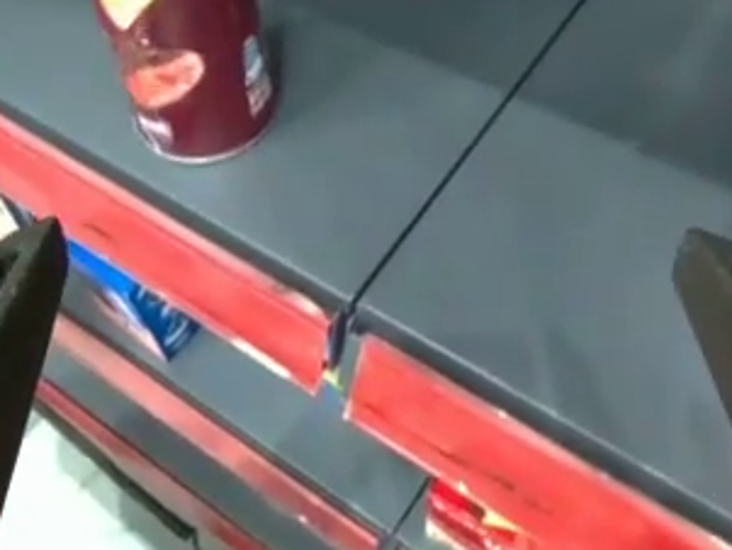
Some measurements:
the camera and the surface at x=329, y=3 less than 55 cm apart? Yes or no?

Yes.

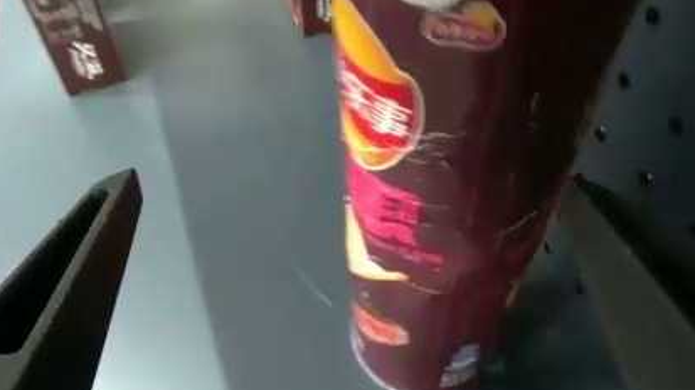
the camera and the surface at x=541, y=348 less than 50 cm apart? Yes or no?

Yes.

